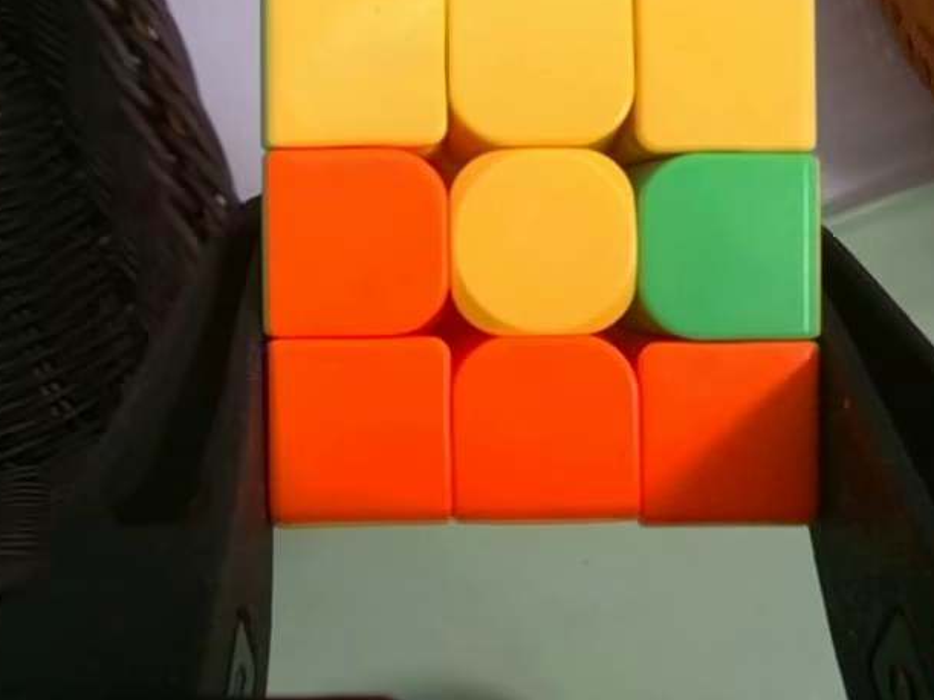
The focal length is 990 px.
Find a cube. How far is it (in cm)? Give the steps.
Location: (356, 17)
Endpoints: (265, 58), (445, 58)
Apparent span = 445 - 265 = 180 px
Actual span ≈ 1.9 cm
Distance = focal length · actual span / apparent span = 990 · 1.9 / 180 = 10.4 cm
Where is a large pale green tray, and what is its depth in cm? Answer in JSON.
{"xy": [621, 633], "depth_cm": 27.9}
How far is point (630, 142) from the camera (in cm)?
10.9
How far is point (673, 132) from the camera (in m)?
0.106
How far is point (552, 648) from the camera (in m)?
0.276
